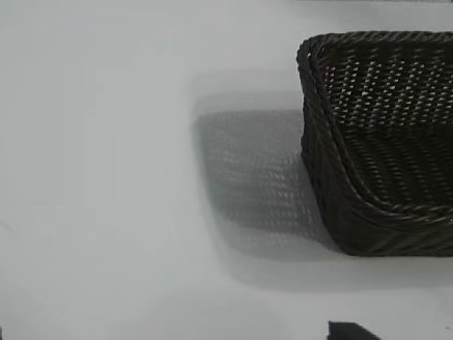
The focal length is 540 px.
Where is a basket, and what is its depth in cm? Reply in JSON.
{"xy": [398, 139], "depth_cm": 51.3}
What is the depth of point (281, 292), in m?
0.410
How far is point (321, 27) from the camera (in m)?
0.638
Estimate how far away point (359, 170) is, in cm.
48.5
